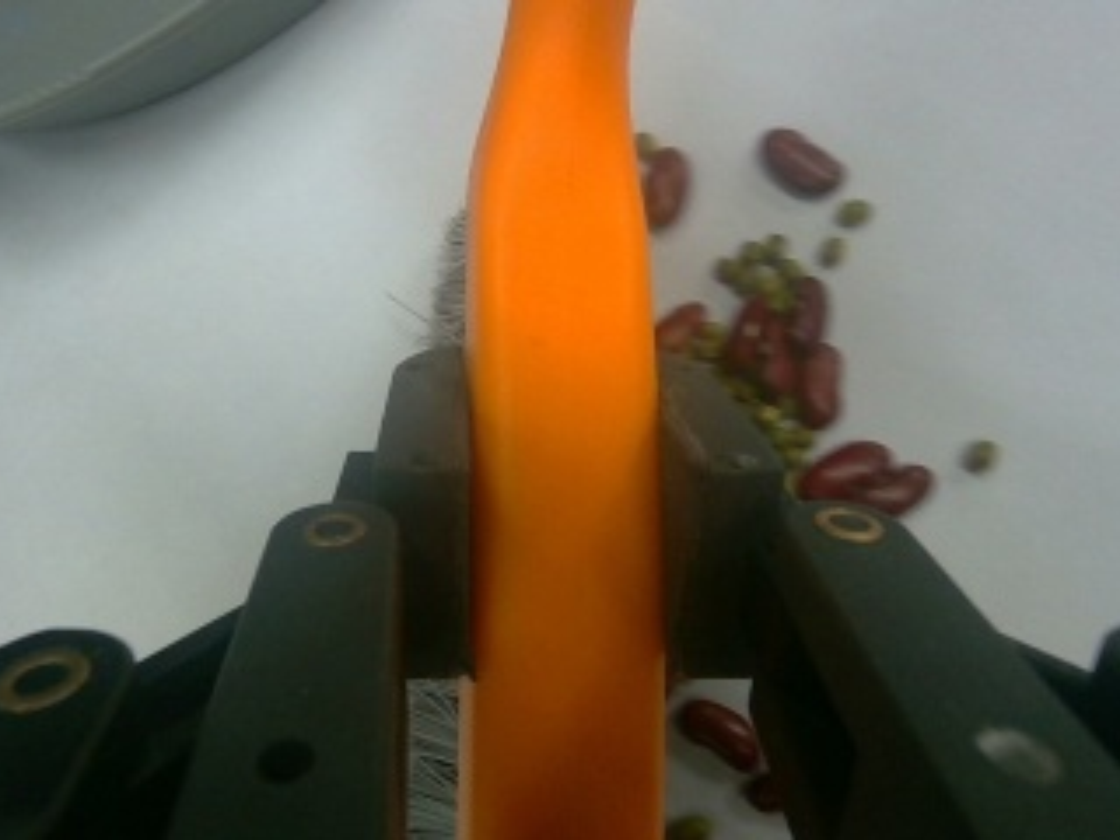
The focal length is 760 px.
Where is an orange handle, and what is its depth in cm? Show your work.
Pixel: (565, 694)
Endpoints: (473, 418), (655, 421)
Apparent span = √((655 − 473)² + (421 − 418)²) = 182 px
Actual span ≈ 2.1 cm
Distance from the camera = focal length × actual span / apparent span = 760 × 2.1 / 182 = 8.8 cm
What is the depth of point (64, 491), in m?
0.174
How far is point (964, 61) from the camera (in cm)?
14.1
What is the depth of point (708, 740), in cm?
13.0
